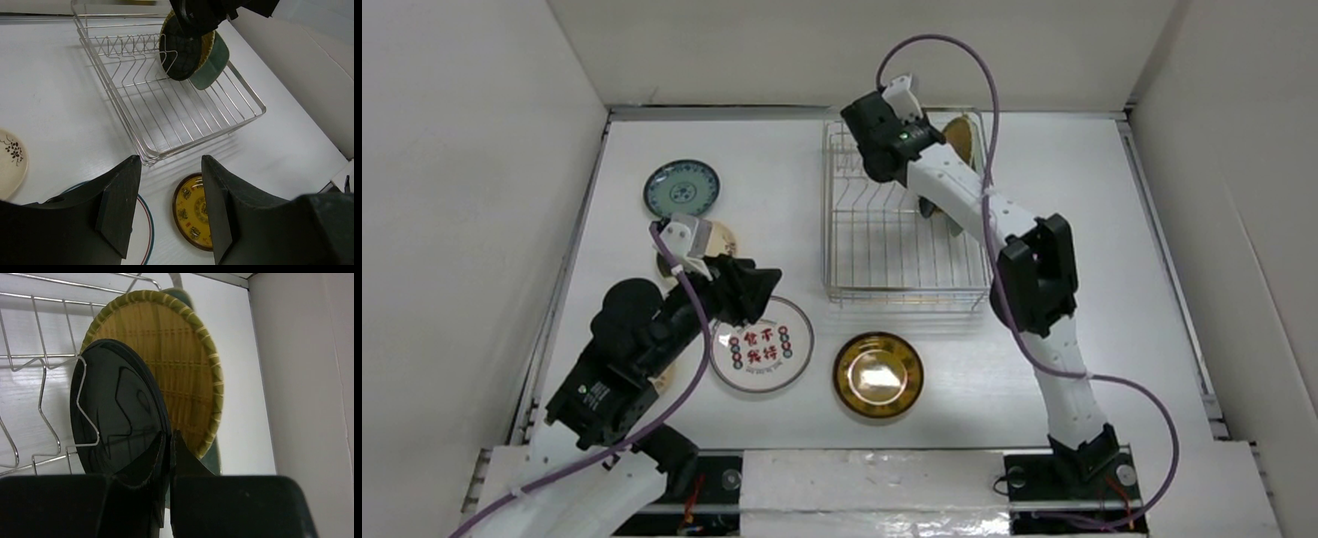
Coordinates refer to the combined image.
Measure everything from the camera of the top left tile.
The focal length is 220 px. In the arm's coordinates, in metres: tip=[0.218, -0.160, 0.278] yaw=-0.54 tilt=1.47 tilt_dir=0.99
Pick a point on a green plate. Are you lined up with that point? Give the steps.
Green plate: at (215, 61)
Where the gripper would land if lowered straight down: (123, 228)
Gap right in the picture ≈ 0.150 m
Gap up in the picture ≈ 0.349 m
Picture right, in the arm's axes = (cos(yaw), sin(yaw)) = (cos(-0.54), sin(-0.54)) = (0.858, -0.514)
Picture up, in the arm's axes = (-sin(yaw), cos(yaw)) = (0.514, 0.858)
Move = gap right * picture right + gap up * picture up = 0.150 * (0.858, -0.514) + 0.349 * (0.514, 0.858) = (0.308, 0.222) m
New position = tip + move = (0.218, -0.160) + (0.308, 0.222) = (0.526, 0.062) m
Length of the move = sqrt(0.308^2 + 0.222^2) = 0.380 m
Lined up (within 0.02 m)? 0.380 >= 0.02, so no
